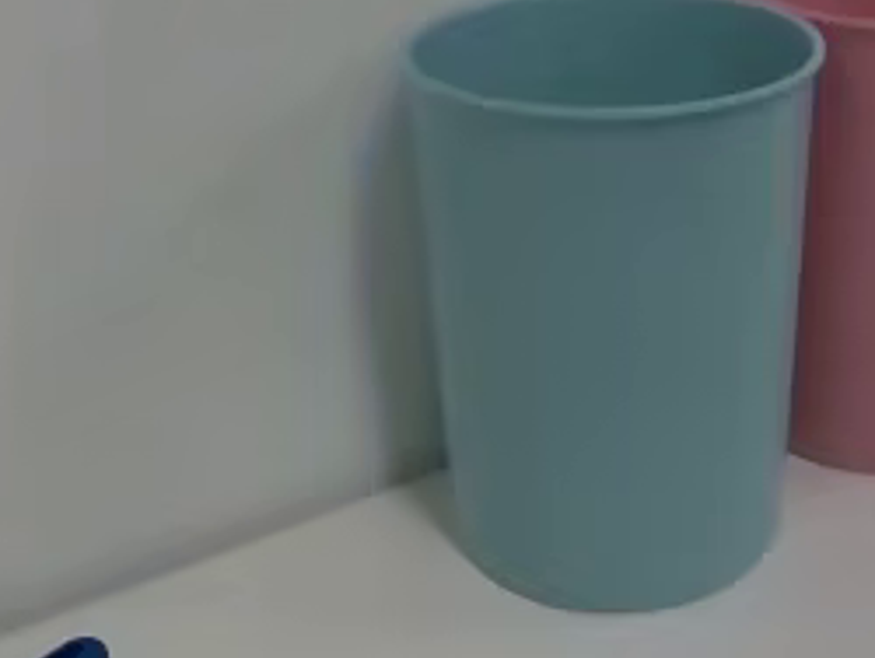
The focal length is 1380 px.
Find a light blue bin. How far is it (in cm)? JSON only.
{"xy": [614, 239], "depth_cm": 49.7}
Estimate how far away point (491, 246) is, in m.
0.511
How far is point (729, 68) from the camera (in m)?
0.602
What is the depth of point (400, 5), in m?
0.578
